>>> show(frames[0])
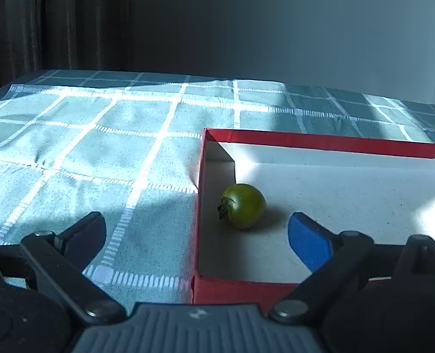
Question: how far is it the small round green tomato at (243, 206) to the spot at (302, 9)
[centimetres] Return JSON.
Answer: {"value_cm": 99.3}

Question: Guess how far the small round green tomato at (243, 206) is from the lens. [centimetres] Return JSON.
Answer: {"value_cm": 23.6}

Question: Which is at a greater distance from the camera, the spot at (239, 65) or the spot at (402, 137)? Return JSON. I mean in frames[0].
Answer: {"value": "spot at (239, 65)"}

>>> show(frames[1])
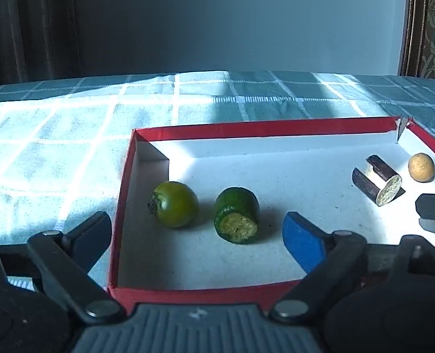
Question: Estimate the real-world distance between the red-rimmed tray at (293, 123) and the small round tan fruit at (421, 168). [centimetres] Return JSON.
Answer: {"value_cm": 14.6}

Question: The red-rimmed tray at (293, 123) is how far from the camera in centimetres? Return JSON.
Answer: {"value_cm": 32.9}

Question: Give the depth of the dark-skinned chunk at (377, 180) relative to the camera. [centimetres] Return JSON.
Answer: {"value_cm": 25.6}

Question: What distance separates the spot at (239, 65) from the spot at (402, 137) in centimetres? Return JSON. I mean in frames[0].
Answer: {"value_cm": 82.6}

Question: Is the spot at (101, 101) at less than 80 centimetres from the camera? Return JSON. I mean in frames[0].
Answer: {"value": true}

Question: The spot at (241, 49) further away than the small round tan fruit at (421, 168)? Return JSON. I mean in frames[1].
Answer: {"value": true}

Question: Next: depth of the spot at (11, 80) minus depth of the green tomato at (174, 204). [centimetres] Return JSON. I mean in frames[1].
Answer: {"value_cm": 57.5}

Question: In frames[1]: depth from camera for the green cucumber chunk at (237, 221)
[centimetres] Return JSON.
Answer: {"value_cm": 22.0}

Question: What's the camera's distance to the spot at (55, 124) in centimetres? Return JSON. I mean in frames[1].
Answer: {"value_cm": 38.6}

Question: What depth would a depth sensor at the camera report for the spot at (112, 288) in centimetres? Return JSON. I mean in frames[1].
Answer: {"value_cm": 15.4}

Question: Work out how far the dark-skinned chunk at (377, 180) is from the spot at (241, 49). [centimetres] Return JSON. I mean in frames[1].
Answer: {"value_cm": 94.7}

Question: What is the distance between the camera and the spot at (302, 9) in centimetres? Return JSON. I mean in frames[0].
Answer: {"value_cm": 98.2}

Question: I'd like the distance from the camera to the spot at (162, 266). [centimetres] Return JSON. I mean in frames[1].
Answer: {"value_cm": 20.9}

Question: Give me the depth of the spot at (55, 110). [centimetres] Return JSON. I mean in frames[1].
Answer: {"value_cm": 41.7}

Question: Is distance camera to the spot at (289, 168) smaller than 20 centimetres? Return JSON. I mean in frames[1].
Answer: {"value": false}

